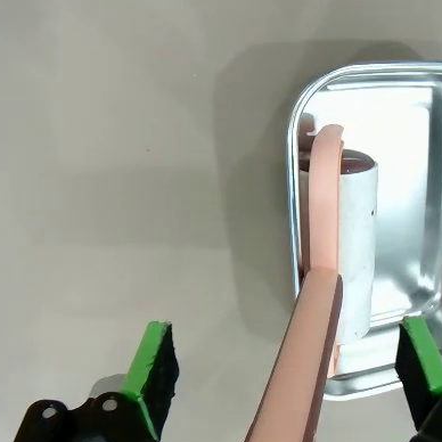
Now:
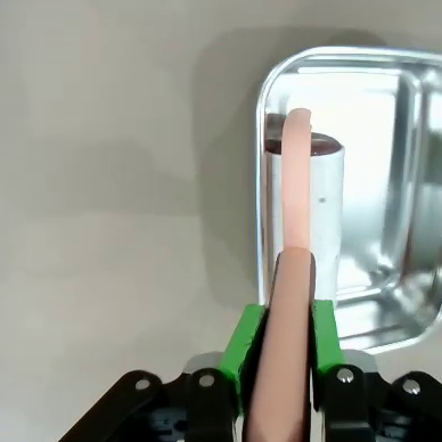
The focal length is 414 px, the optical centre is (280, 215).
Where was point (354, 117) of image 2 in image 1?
[389, 133]
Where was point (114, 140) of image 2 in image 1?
[136, 170]
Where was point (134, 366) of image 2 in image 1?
hidden
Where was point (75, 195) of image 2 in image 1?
[98, 229]
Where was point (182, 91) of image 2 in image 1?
[206, 115]
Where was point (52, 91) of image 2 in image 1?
[67, 121]
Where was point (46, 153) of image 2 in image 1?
[64, 186]
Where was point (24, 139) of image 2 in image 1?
[40, 173]
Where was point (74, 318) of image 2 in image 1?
[103, 353]
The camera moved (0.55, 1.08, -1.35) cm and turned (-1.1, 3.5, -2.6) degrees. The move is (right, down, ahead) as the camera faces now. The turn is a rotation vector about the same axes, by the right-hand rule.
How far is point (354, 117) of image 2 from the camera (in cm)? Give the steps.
Same point in image 1: (389, 133)
Lens distortion: small
Without the rotation = (389, 133) rotated by (1.1, -3.5, 2.6) degrees = (366, 130)
Disparity in y = 130 - 117 = 13 px
Pixels from centre = 130 - 215 = -85 px
Depth = (focal length · move down - pixels from centre · move ahead) / disparity = (414 · 1.08 - (-85) · (-1.35)) / 13 = (447.12 - 114.75) / 13 = 332.37 / 13 = 25.6 cm
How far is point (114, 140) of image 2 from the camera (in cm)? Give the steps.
Same point in image 1: (136, 170)
Lens distortion: too large to triangulate
Depth ≈ 22.3 cm
